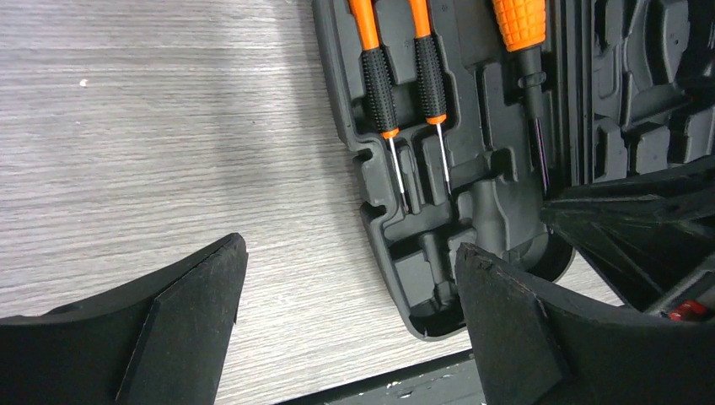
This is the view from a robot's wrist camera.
Tell me the x, y and z of the black knurled grip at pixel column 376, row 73 as seen from the camera, in meters, with x right, y down, z forward.
(0.010, -0.065, 0.183)
